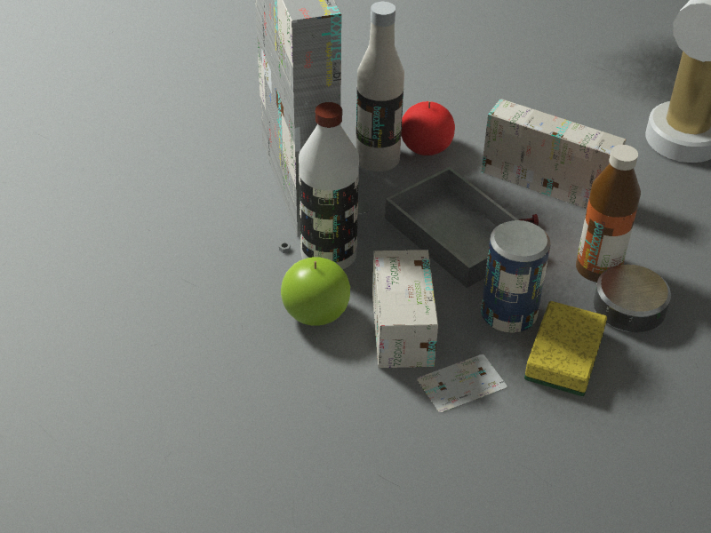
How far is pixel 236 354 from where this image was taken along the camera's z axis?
128.0cm

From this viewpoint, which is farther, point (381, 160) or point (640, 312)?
point (381, 160)

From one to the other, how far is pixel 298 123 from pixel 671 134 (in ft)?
1.775

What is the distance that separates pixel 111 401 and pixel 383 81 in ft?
1.696

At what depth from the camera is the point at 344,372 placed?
1264mm

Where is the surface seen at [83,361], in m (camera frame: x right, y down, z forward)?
(-0.303, 0.106, 1.270)

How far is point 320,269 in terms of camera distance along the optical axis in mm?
1276

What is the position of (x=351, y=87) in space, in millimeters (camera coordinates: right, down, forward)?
(-6, -261, 1656)

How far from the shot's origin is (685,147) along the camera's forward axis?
1520mm

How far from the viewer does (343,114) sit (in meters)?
1.609

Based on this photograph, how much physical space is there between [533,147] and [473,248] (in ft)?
0.519

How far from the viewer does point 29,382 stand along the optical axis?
1.247 m

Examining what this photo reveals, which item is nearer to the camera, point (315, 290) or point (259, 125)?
point (315, 290)

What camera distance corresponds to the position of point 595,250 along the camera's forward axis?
1.341m

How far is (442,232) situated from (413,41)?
0.439 metres

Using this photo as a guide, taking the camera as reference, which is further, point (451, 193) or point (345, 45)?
point (345, 45)

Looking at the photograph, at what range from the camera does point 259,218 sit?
144.6 cm
